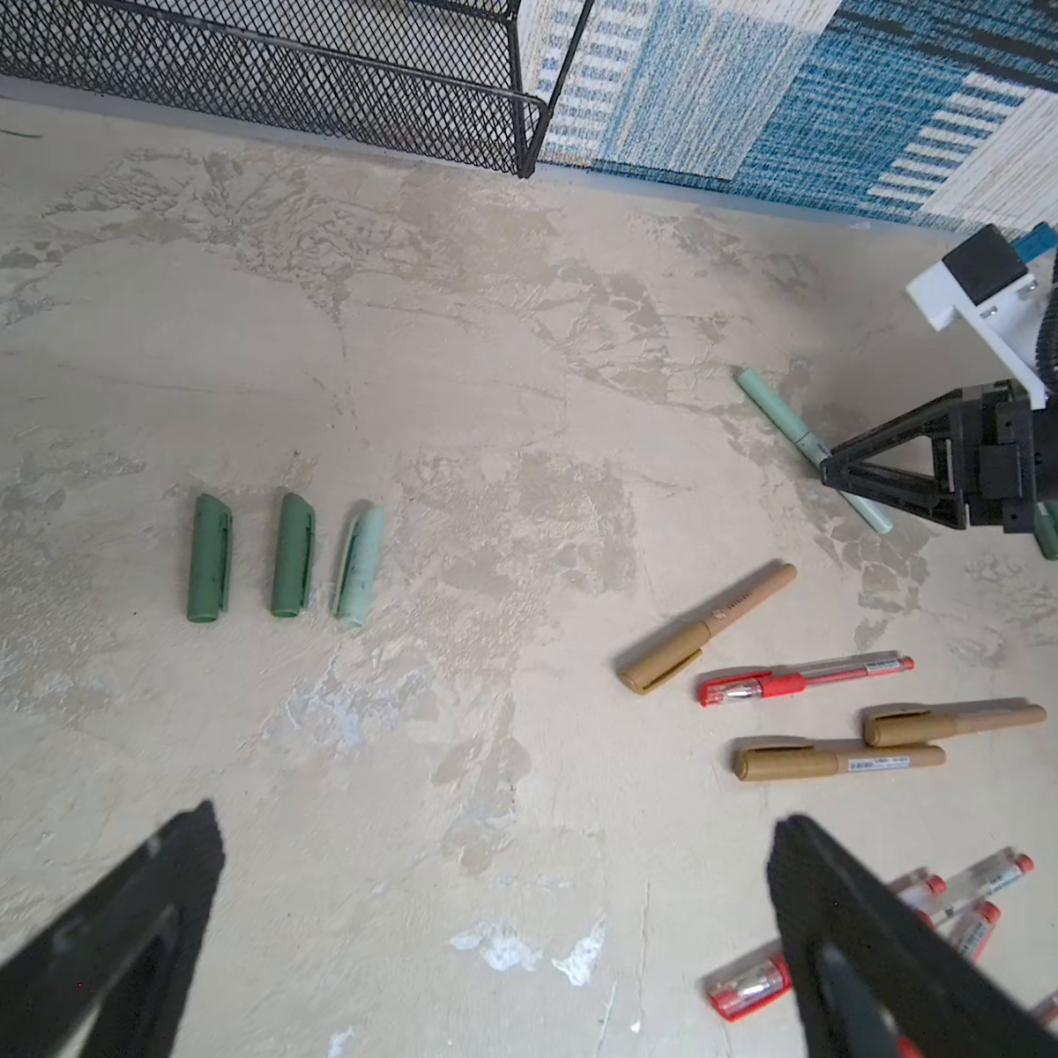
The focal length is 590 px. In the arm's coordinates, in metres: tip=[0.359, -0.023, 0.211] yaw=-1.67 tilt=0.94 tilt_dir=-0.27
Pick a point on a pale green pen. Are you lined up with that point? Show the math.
Pale green pen: at (793, 428)
Where the gripper would land if lowered straight down: (386, 832)
Gap right in the image ≈ 0.263 m
Gap up in the image ≈ 0.233 m
Image right, in the arm's axes = (cos(yaw), sin(yaw)) = (cos(-1.67), sin(-1.67)) = (-0.099, -0.995)
Image up, in the arm's axes = (-sin(yaw), cos(yaw)) = (0.995, -0.099)
Move = gap right · image right + gap up · image up = 0.263 · (-0.099, -0.995) + 0.233 · (0.995, -0.099) = (0.206, -0.285) m
Goal = tip + move = (0.359, -0.023) + (0.206, -0.285) = (0.565, -0.308) m
Distance to move = √(0.206² + (-0.285)²) = 0.352 m
Lined up (within 0.02 m)? 0.352 ≥ 0.02, so no
